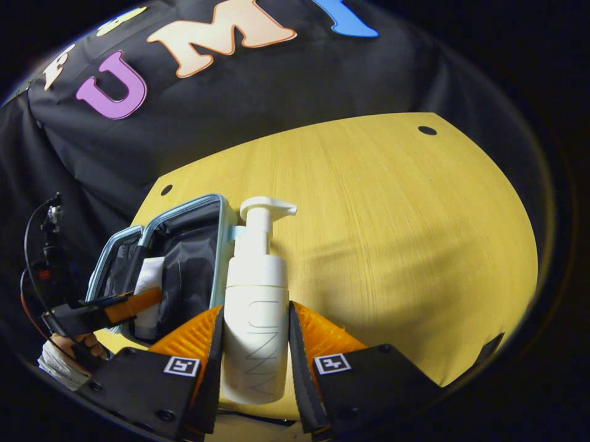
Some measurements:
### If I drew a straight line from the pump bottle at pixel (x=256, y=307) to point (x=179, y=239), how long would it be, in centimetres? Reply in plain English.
The real-world distance between the pump bottle at pixel (x=256, y=307) and point (x=179, y=239) is approximately 37.4 centimetres.

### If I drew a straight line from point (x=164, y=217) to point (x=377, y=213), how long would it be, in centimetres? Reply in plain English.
The real-world distance between point (x=164, y=217) and point (x=377, y=213) is approximately 44.5 centimetres.

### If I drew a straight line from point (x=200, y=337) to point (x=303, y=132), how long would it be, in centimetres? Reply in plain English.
The real-world distance between point (x=200, y=337) and point (x=303, y=132) is approximately 64.6 centimetres.

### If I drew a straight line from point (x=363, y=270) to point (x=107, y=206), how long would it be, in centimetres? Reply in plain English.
The real-world distance between point (x=363, y=270) and point (x=107, y=206) is approximately 108.0 centimetres.

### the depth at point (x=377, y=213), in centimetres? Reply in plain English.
Along the camera's viewing axis, point (x=377, y=213) is 33.3 centimetres out.

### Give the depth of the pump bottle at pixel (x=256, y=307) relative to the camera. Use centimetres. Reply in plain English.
Relative to the camera, the pump bottle at pixel (x=256, y=307) sits at a depth of 11.3 centimetres.

